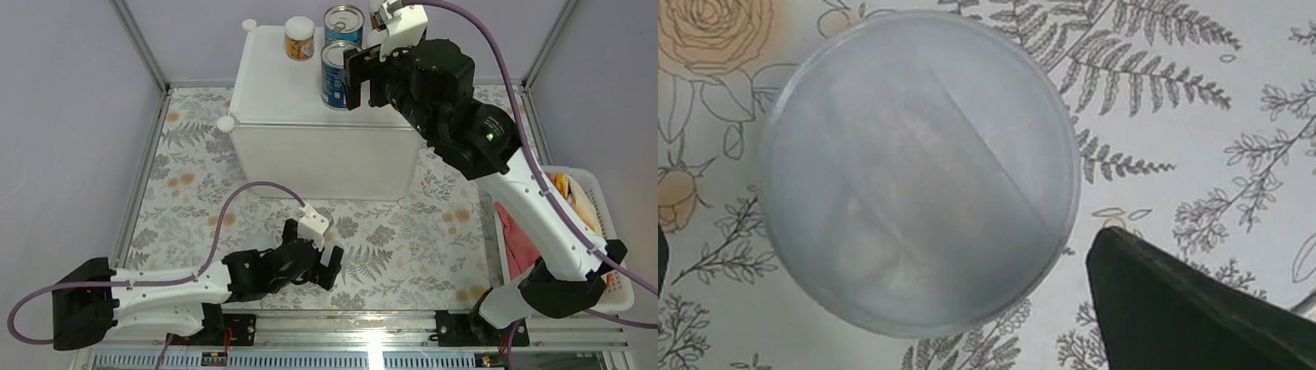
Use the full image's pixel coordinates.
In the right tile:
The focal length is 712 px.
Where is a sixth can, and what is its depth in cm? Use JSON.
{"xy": [916, 169], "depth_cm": 14.6}
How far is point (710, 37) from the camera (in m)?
0.212
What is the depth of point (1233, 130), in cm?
22.9
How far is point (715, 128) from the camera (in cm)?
21.0
